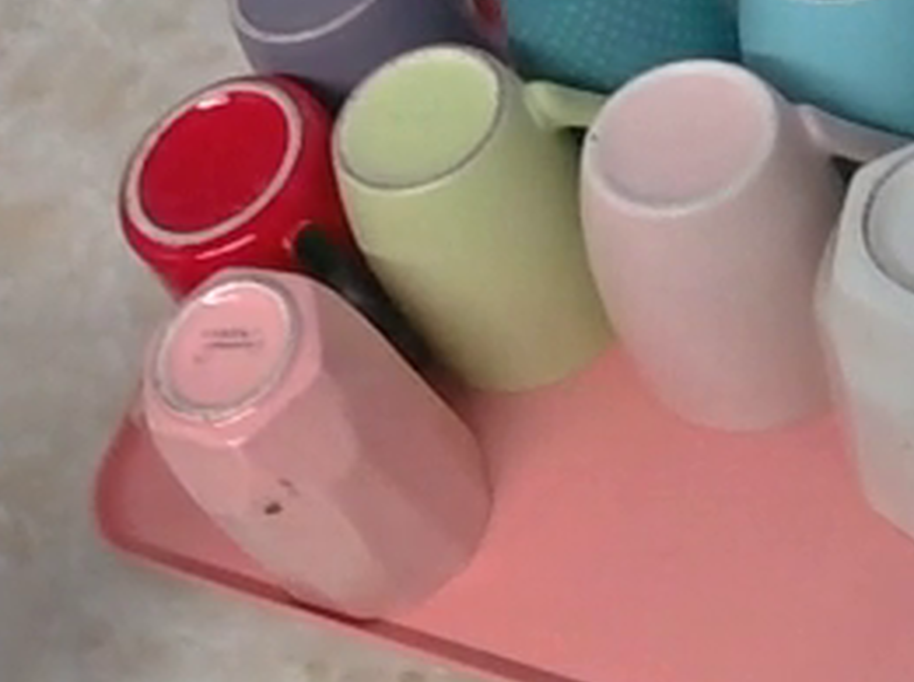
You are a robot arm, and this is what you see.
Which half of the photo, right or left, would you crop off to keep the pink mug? right
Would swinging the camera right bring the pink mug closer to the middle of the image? no
